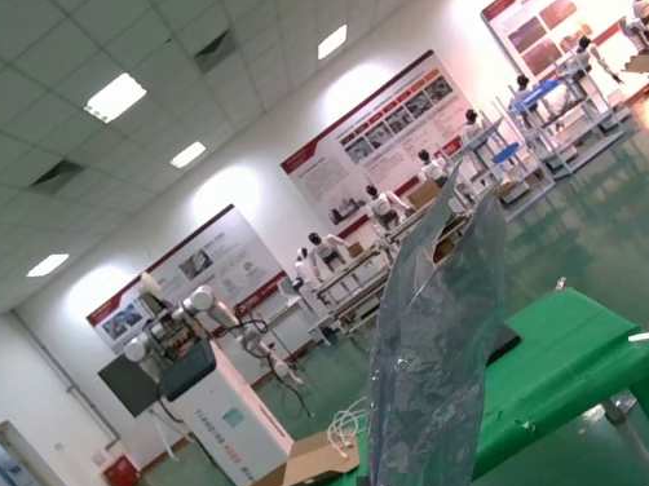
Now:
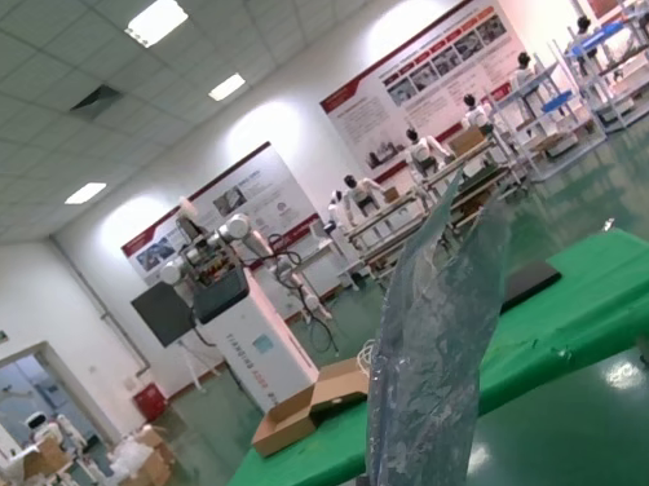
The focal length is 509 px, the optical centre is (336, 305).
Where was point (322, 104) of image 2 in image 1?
[283, 165]
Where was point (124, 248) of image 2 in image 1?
[90, 318]
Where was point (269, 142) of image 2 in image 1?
[232, 205]
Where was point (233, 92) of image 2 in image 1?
[194, 159]
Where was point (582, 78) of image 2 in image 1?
[527, 130]
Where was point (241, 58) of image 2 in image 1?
[200, 128]
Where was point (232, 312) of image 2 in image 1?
[199, 387]
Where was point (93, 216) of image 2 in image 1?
[57, 287]
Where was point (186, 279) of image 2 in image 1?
[152, 355]
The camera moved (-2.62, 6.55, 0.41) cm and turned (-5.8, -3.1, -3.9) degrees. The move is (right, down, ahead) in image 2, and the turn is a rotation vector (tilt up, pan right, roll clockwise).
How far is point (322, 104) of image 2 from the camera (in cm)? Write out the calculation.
Match in image 1: (283, 165)
Lens distortion: small
With the camera's turn undone = (283, 165) rotated by (5.8, 3.1, 3.9) degrees = (321, 106)
Parallax in y = 106 - 104 = 2 px, too small to triangulate
Estimated depth: about 897.8 cm
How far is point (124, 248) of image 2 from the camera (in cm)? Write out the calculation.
Match in image 1: (90, 318)
Lens distortion: small
With the camera's turn undone = (90, 318) rotated by (5.8, 3.1, 3.9) degrees = (124, 251)
Parallax in y = 251 - 248 = 3 px, too small to triangulate
Estimated depth: about 954.1 cm
